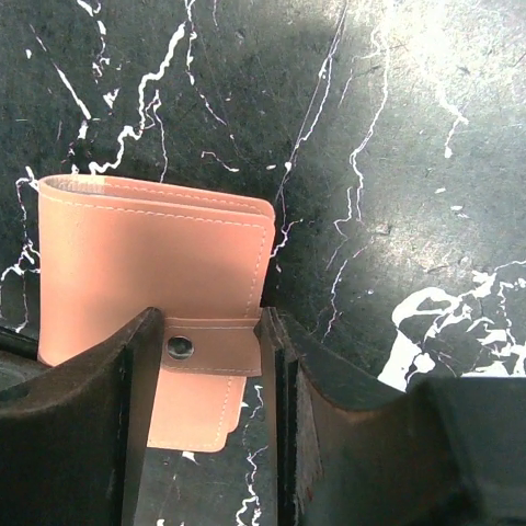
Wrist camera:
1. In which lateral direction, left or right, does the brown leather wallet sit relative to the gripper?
Left.
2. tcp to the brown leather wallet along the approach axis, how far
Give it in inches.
0.4 inches.
